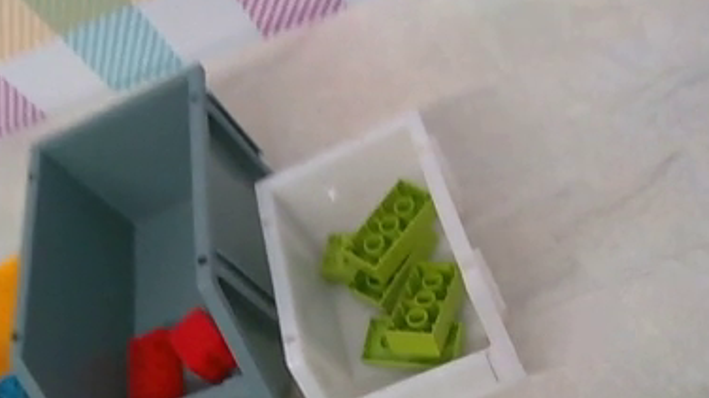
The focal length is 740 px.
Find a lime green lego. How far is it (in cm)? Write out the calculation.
Position in the image: (383, 244)
Edges: (372, 214), (413, 248)
Span in the image = sqrt((413 - 372)**2 + (248 - 214)**2) = 53 px
Real span ~ 3.6 cm
Distance = focal length * real span / span in the image = 740 * 3.6 / 53 = 50.3 cm
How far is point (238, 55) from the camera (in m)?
0.699
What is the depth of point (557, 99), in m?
0.529
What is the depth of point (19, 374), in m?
0.464
